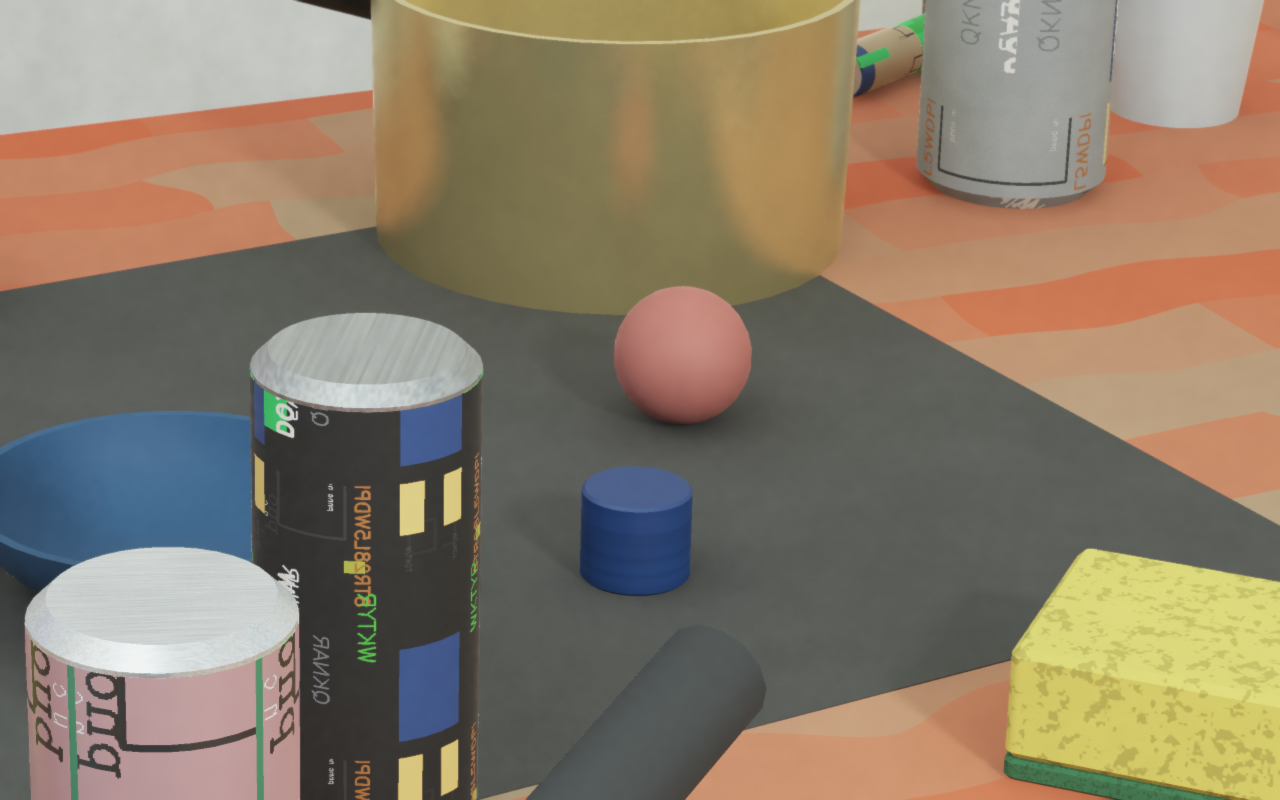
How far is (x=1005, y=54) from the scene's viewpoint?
53.01 inches

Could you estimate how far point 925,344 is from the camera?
1.242 meters

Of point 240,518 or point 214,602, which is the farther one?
point 240,518

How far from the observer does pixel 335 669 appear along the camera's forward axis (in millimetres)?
859

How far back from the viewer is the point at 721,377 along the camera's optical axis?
1.151 meters

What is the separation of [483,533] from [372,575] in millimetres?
242

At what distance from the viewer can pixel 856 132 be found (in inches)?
57.17

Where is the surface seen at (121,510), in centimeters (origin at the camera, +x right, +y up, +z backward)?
(-14.9, -3.2, -107.9)

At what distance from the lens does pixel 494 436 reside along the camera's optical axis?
115.9 centimetres

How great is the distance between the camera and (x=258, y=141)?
4.662 ft

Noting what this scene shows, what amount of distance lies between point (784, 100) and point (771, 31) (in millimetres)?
26

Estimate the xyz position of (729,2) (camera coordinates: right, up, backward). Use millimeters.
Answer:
(33, 145, -1376)

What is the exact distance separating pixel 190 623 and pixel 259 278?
56.9 centimetres

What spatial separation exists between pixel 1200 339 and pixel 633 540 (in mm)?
287

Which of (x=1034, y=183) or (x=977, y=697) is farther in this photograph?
(x=1034, y=183)

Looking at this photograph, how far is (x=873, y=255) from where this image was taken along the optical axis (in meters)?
1.322

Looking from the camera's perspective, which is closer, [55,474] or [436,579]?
[436,579]

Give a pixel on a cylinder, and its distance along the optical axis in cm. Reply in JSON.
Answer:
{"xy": [636, 531], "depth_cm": 104.6}
